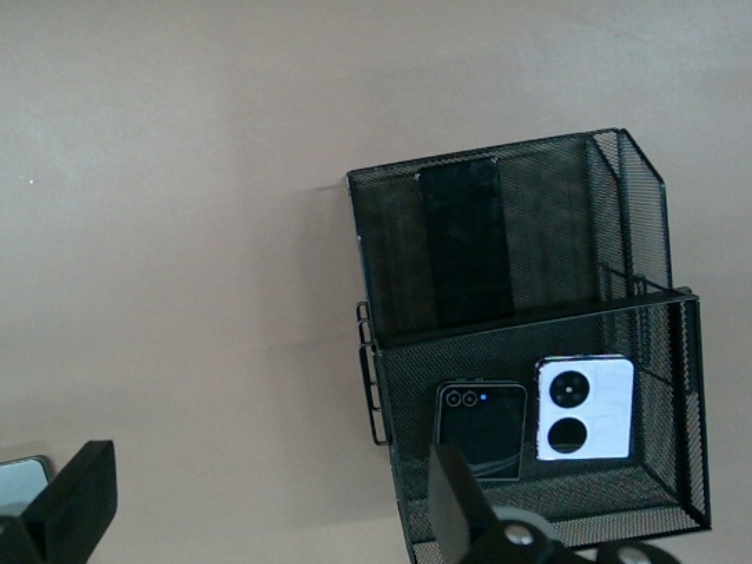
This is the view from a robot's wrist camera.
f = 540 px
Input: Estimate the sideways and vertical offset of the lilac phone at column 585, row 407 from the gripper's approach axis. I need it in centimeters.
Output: To line the gripper up with the lilac phone at column 585, row 407 in its own frame, it should move 23.3cm right and 8.6cm down.
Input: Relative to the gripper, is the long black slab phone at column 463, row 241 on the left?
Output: no
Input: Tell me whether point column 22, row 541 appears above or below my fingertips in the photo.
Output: In the photo, point column 22, row 541 is below the fingertips.
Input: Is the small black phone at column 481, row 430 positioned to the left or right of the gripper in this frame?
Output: Confirmed: right.
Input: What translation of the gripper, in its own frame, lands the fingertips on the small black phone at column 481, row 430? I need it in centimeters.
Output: In the gripper's frame, the offset from the fingertips to the small black phone at column 481, row 430 is 14.9cm right, 10.5cm down and 25.3cm forward.
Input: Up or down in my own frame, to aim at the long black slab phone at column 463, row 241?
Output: Looks like up.
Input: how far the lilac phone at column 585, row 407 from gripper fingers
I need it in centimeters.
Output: The fingertips are 35.5cm from the lilac phone at column 585, row 407.
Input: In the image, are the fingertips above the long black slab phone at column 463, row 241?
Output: No.
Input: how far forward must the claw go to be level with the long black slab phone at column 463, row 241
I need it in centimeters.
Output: Estimated 38.6cm.
